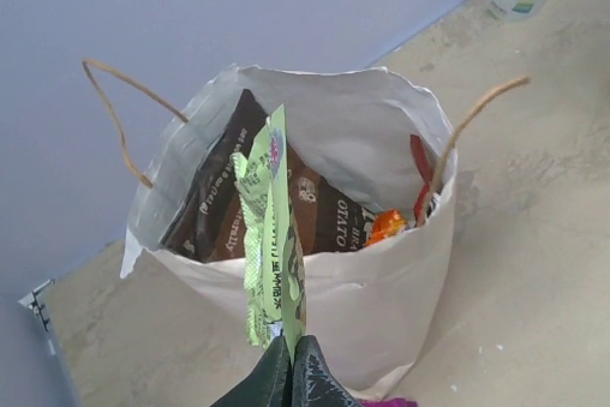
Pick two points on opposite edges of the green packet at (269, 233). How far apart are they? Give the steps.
Actual size ≈ 6.0 cm
Opposite edges: (261, 130), (278, 334)
Size in the image = √((278 − 261)² + (334 − 130)²) = 205 px
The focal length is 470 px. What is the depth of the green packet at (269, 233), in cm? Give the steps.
Depth = focal length × actual size ÷ size in the image = 470 × 6.0 ÷ 205 = 13.8 cm
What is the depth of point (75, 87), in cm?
55.2
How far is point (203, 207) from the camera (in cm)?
41.2
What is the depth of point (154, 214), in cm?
40.3
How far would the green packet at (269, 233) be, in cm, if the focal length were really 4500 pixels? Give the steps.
Depth = focal length × actual size ÷ size in the image = 4500 × 6.0 ÷ 205 = 131.7 cm
